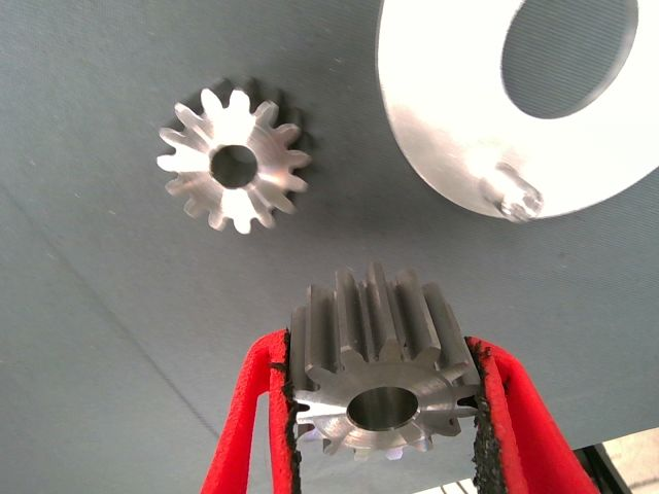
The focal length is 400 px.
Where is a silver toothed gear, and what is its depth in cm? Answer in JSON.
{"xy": [220, 128], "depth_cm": 12.7}
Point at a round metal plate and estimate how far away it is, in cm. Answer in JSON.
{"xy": [456, 122], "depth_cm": 15.6}
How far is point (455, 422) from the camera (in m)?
0.089
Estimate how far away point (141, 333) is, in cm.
20.6
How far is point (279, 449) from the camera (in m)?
0.069
